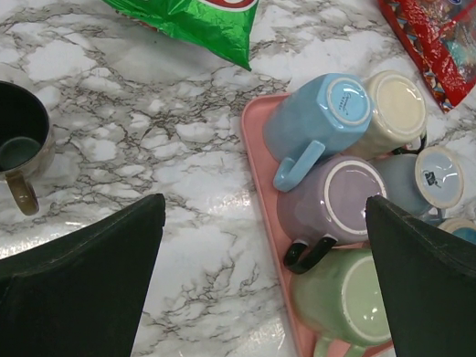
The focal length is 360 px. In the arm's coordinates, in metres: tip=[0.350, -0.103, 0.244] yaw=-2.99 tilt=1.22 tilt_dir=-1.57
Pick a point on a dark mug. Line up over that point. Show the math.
Dark mug: at (12, 134)
Where the gripper would land: (184, 244)
Gap right in the picture ≈ -0.153 m
Gap up in the picture ≈ 0.084 m
Picture right, in the arm's axes = (cos(yaw), sin(yaw)) = (cos(-2.99), sin(-2.99)) = (-0.989, -0.151)
Picture up, in the arm's axes = (-sin(yaw), cos(yaw)) = (0.151, -0.989)
Move = gap right × picture right + gap up × picture up = -0.153 × (-0.989, -0.151) + 0.084 × (0.151, -0.989) = (0.164, -0.060) m
Goal = tip + move = (0.350, -0.103) + (0.164, -0.060) = (0.514, -0.163) m
Length of the move = √(0.164² + (-0.060)²) = 0.175 m
Already lined up (within 0.02 m)? 0.175 ≥ 0.02, so no
